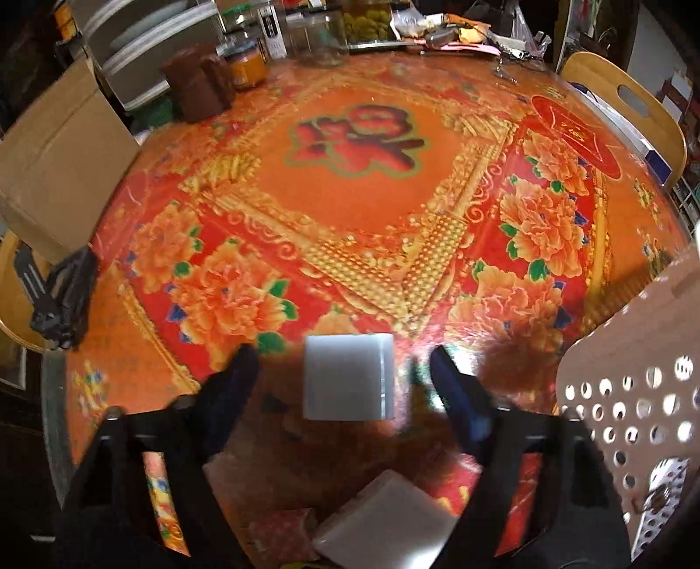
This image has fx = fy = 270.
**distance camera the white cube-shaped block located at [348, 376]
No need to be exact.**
0.12 m

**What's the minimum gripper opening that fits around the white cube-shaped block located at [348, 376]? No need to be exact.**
0.04 m

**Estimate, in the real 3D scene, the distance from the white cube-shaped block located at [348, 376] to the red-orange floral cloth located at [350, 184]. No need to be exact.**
0.15 m

